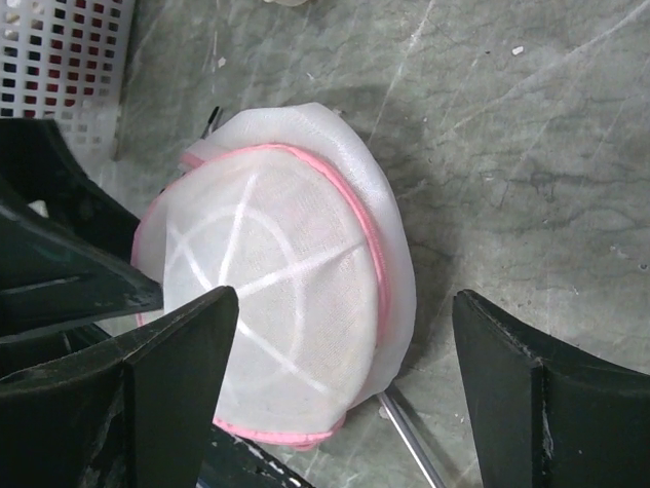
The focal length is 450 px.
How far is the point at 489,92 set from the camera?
0.181 meters

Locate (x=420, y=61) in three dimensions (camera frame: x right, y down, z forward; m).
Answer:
(0.044, -0.085, 0.202)

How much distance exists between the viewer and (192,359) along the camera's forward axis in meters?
0.113

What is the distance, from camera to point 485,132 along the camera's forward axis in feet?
0.604

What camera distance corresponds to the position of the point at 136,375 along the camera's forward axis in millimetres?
86

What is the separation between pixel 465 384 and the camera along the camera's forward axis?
128mm

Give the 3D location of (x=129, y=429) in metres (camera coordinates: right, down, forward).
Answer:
(-0.035, 0.034, 0.084)

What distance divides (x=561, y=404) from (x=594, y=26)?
149 mm

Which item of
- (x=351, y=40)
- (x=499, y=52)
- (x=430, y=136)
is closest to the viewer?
(x=499, y=52)

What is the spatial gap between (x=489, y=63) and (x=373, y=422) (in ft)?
0.614

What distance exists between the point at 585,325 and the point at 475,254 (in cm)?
5.2

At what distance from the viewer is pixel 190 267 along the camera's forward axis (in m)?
0.229

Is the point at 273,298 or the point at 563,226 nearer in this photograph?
the point at 563,226

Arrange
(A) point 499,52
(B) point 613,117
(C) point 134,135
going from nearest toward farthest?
1. (B) point 613,117
2. (A) point 499,52
3. (C) point 134,135

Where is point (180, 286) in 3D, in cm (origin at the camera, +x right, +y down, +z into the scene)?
(-7.3, 2.1, 23.3)

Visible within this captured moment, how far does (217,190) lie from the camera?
0.226 m

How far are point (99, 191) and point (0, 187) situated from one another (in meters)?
0.084

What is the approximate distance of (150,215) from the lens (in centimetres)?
25.9

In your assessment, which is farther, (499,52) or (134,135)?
(134,135)

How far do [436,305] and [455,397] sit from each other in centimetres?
4.3

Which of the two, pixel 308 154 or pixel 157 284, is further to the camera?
pixel 157 284

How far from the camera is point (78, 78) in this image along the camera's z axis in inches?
13.93
